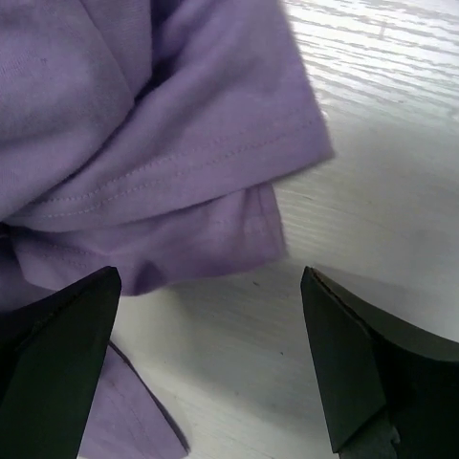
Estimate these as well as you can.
the purple cloth @ (x=98, y=133) left or right of hand: Left.
depth reading for the purple cloth @ (x=98, y=133): 4.7 in.
